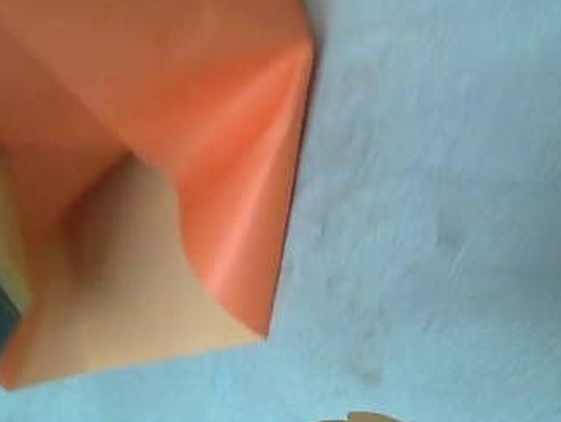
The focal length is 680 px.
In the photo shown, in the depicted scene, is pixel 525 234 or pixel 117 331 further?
pixel 117 331

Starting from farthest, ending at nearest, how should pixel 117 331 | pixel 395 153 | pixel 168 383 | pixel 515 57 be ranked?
pixel 117 331 > pixel 168 383 > pixel 395 153 > pixel 515 57

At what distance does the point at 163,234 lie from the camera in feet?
0.648

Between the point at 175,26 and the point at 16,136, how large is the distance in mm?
62

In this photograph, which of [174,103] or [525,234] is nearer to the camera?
[525,234]

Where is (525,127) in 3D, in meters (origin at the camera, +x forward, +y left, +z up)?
(0.105, -0.040, 0.013)

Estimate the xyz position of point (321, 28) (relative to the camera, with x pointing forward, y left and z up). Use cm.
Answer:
(14.0, -0.9, 3.8)

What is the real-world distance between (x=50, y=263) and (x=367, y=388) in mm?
148

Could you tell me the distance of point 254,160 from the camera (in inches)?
5.85

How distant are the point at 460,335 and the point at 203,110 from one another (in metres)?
0.072

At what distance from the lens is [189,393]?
196mm

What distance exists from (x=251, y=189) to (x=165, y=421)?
0.310 ft

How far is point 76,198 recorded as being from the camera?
0.743 ft

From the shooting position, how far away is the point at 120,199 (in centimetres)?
21.5

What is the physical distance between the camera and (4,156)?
0.172m

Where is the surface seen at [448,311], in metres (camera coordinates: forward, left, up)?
(0.121, -0.031, -0.018)

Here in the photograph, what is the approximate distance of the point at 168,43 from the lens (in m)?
0.127

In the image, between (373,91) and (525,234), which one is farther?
(373,91)

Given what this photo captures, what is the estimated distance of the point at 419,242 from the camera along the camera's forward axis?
0.125 metres

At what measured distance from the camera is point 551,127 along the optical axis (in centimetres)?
10.2

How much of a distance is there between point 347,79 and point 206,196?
0.150 ft

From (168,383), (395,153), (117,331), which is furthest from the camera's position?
(117,331)

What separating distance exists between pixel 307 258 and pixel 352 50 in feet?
0.152
